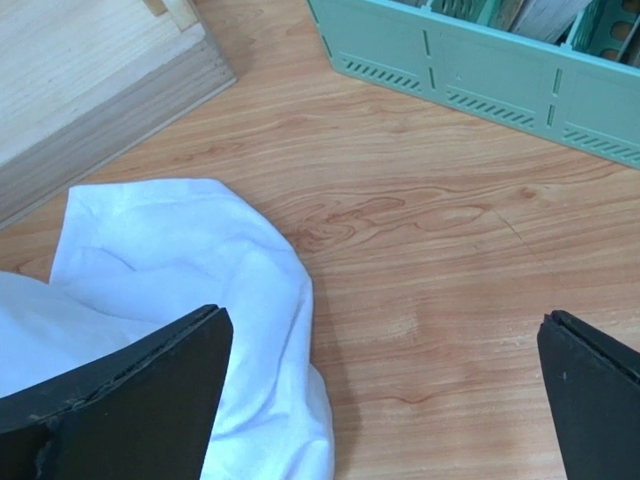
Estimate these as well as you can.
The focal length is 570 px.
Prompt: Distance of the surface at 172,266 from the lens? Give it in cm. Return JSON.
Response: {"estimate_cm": 37.7}

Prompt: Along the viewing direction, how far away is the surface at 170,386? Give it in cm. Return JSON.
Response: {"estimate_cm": 11.6}

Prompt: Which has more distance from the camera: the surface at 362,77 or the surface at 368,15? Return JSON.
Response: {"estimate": "surface at 362,77"}

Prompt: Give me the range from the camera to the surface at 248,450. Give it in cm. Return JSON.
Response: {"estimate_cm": 31.9}

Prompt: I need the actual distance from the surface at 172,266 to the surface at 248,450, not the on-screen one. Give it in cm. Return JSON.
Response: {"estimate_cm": 12.8}

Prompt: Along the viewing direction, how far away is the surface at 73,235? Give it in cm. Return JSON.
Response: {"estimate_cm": 42.9}

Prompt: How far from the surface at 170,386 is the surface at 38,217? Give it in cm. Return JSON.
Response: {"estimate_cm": 38.5}

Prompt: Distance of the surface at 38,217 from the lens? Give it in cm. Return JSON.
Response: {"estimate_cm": 45.3}

